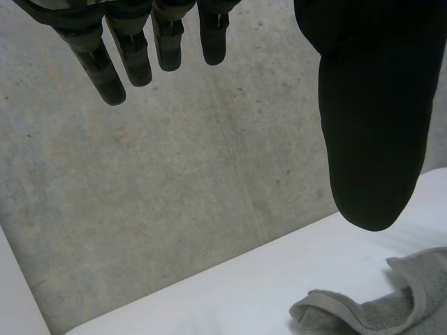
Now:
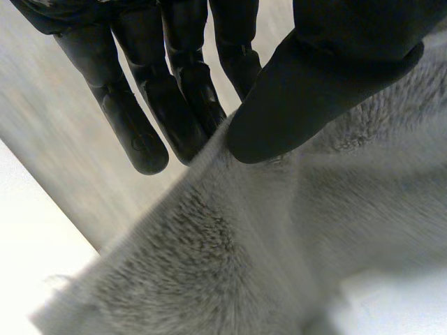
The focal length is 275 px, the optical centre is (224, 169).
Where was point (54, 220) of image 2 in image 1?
[16, 295]
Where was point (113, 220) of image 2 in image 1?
[78, 300]
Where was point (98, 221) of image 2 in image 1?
[63, 299]
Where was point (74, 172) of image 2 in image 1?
[53, 244]
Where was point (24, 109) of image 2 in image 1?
[23, 177]
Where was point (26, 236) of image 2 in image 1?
out of view
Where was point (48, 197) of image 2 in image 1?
[18, 267]
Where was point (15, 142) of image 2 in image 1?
[3, 206]
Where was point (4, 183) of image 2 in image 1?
out of view
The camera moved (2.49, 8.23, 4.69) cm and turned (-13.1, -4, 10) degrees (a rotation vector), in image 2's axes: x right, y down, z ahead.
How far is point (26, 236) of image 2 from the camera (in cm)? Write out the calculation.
Match in image 1: out of view, so can't triangulate
Depth by eye ≈ 59.8 cm
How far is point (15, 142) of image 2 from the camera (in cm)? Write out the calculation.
Match in image 1: (3, 206)
Lens distortion: small
Without the rotation = (3, 206) rotated by (13.1, 4, -10) degrees = (40, 177)
Parallax in y = 177 - 142 = 35 px
Pixels from centre = 177 - 169 = 8 px
Depth = (focal length * move down - pixels from centre * move ahead) / parallax = (275 * 8.23 - 8 * 4.69) / 35 = (2263.25 - 37.52) / 35 = 2225.73 / 35 = 63.6 cm
